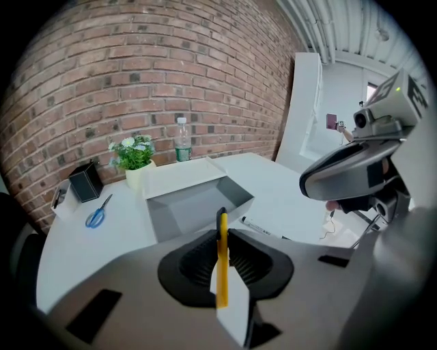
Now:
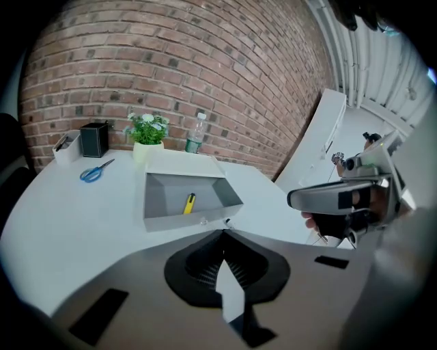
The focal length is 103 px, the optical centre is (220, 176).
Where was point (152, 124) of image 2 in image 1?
[135, 146]
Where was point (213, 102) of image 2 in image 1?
[189, 102]
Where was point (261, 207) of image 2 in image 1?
[271, 192]
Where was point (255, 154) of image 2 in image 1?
[247, 139]
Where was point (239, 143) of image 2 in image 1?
[229, 134]
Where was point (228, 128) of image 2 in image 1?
[213, 122]
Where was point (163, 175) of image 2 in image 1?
[163, 195]
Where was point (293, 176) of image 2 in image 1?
[292, 148]
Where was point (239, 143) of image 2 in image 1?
[228, 134]
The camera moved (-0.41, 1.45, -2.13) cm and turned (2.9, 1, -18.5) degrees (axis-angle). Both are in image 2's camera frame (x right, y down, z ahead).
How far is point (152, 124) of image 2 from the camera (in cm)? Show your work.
Match in image 1: (135, 146)
Lens distortion: too large to triangulate
Depth ~ 28.9 cm
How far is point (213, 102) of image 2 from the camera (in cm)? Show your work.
Match in image 1: (189, 102)
Lens distortion: too large to triangulate
Depth ~ 44.6 cm
